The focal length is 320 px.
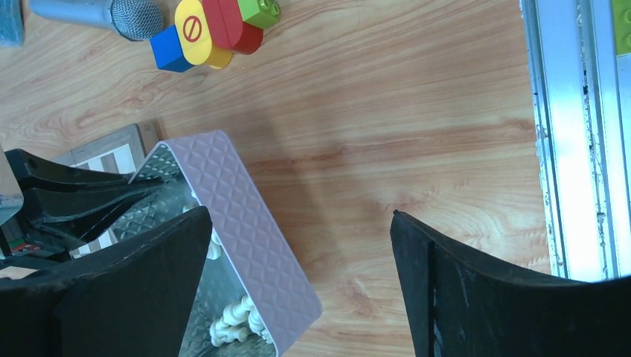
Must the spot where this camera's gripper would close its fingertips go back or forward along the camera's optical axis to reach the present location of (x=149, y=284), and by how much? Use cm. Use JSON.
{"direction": "back", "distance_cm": 5.7}

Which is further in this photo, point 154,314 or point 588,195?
point 588,195

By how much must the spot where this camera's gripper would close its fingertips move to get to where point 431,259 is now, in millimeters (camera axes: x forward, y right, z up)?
(-53, 42, -7)

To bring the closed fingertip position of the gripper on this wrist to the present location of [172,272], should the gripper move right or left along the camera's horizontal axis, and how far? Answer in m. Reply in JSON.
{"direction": "left", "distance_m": 0.042}

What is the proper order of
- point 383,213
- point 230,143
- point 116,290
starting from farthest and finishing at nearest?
point 383,213
point 230,143
point 116,290

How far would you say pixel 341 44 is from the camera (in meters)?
0.277

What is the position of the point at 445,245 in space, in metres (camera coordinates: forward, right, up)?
(0.097, 0.041, -0.021)

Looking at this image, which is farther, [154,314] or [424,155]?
[424,155]

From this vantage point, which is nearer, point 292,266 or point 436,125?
point 292,266

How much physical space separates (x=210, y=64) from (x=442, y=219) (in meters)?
0.261

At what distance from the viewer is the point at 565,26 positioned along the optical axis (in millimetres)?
211

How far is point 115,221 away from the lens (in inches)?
11.05

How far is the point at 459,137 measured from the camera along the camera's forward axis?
24.9 cm

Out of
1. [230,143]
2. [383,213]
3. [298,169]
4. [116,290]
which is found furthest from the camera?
[298,169]

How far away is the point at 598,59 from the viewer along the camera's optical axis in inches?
8.12

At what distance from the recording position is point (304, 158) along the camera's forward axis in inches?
12.26

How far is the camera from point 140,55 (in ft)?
1.264

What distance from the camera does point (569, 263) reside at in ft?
0.759

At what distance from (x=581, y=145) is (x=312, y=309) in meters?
0.218

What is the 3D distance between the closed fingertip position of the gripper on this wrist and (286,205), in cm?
18.2

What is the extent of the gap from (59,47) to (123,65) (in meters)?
0.140

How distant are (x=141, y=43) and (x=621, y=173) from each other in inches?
18.56

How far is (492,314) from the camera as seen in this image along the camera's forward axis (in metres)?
0.064

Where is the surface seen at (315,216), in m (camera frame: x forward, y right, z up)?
(0.317, 0.003, -0.040)

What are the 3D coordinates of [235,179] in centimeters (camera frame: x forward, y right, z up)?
(23.5, -5.7, -0.2)

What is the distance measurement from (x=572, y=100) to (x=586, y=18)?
0.169 feet

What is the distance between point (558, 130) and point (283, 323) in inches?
9.13
